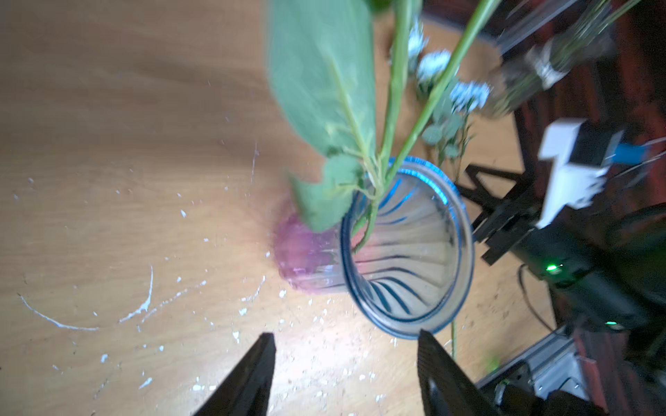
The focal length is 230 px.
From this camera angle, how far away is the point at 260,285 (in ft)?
0.987

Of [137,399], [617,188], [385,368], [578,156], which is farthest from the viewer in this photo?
[617,188]

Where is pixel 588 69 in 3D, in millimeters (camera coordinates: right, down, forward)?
(548, -295, 517)

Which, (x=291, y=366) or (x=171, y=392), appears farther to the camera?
(x=291, y=366)

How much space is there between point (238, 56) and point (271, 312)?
332 millimetres

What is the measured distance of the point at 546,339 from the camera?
552mm

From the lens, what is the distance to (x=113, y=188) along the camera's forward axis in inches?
9.84

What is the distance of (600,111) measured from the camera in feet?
1.679

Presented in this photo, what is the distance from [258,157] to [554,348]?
767 mm

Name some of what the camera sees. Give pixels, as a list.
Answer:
- purple vase (407,299)

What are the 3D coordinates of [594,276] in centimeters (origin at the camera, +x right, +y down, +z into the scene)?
(23.2, 5.6, 21.3)

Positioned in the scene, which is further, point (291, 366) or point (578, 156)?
point (291, 366)

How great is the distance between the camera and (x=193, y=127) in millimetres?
291

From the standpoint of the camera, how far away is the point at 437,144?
45.6 centimetres

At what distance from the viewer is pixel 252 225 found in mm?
306

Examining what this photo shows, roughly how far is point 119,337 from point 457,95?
23.91 inches

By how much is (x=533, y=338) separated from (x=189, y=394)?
68.0 centimetres

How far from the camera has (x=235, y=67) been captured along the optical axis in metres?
0.324
